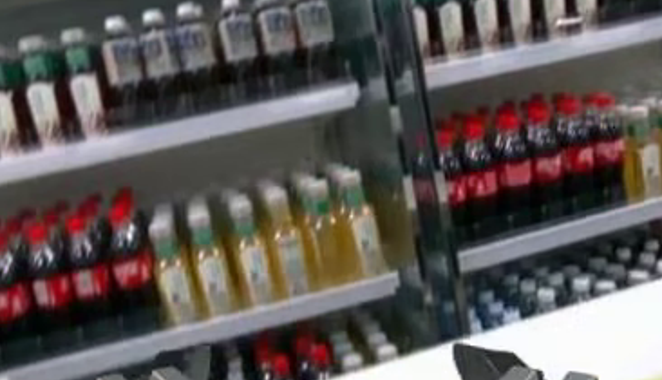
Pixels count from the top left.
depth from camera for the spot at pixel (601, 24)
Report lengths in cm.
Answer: 124.6 cm.
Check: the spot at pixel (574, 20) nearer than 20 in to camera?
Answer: No
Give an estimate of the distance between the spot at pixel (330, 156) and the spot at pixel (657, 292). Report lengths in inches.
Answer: The distance is about 31.8 in.
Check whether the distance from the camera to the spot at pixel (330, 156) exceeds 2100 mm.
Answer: No
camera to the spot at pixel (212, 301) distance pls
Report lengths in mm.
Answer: Approximately 1055 mm.
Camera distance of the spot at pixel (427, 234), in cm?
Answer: Roughly 105.8 cm.
